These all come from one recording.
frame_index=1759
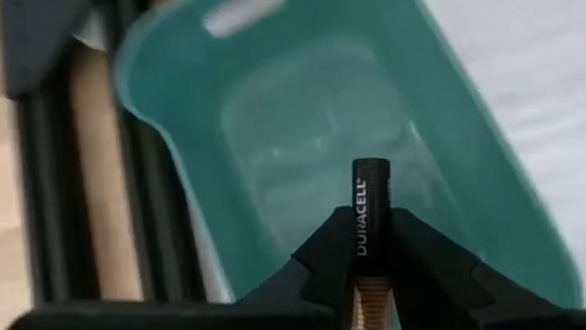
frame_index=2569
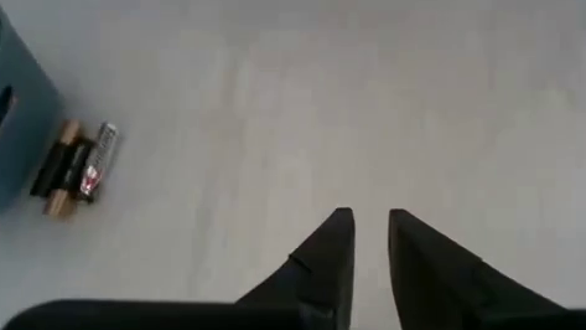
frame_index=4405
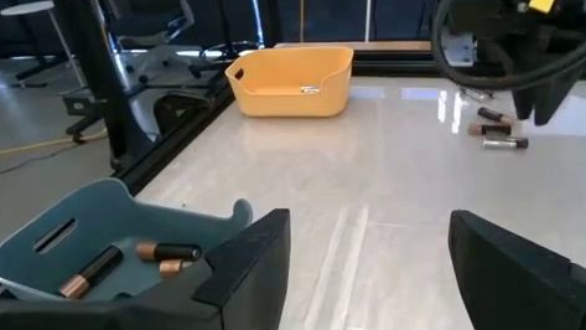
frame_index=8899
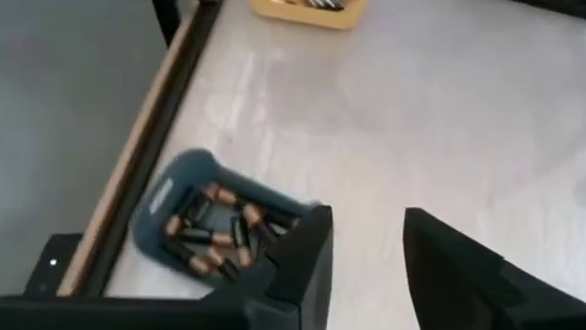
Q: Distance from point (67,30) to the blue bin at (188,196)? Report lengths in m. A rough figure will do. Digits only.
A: 1.50
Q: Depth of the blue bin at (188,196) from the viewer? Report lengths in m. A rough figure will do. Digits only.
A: 0.39
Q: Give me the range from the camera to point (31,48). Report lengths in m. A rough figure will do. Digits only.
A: 1.52
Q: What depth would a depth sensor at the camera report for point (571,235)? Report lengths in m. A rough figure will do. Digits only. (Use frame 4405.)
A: 0.28
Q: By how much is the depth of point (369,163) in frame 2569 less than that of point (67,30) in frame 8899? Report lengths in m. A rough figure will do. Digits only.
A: 1.36
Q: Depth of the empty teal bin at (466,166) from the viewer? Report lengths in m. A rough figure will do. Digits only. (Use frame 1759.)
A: 0.16
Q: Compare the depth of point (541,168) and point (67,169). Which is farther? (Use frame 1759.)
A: point (67,169)
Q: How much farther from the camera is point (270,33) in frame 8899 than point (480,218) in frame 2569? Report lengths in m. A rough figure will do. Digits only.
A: 0.30
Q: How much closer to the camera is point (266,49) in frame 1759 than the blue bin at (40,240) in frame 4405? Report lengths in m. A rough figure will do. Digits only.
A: 0.11
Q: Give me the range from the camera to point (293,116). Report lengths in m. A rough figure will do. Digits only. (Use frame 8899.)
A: 0.46
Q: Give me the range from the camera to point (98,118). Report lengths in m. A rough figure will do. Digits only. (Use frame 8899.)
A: 1.42
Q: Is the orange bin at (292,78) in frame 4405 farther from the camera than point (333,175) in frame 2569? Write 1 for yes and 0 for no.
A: 1
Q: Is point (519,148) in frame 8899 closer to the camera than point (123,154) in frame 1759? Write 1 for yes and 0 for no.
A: 0
